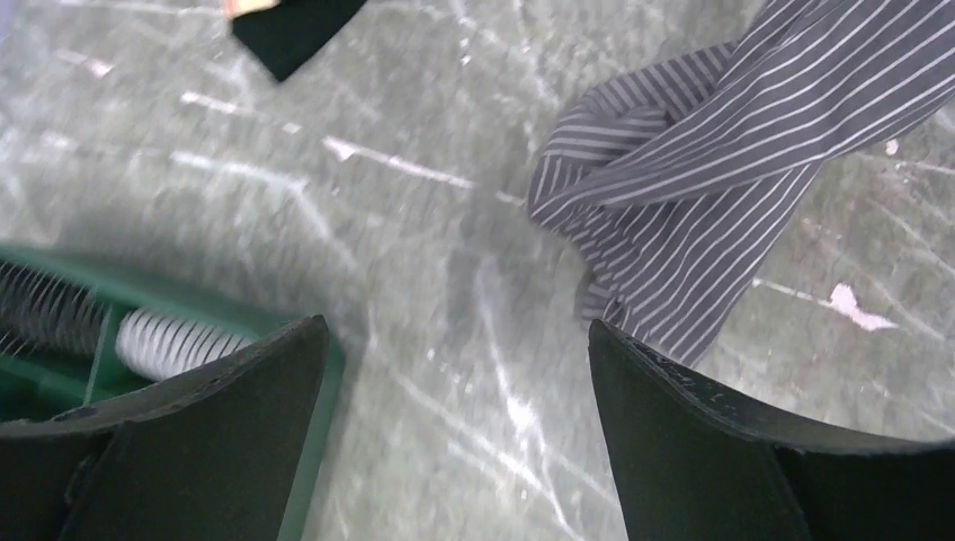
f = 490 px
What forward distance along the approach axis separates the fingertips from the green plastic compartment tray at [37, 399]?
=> 59 mm
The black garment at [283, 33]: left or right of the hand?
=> left
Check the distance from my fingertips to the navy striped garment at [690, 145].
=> 133 mm
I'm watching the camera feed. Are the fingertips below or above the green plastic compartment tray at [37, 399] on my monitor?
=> above
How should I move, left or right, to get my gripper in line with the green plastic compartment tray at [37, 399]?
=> left
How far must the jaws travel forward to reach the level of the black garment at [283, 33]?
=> 224 mm
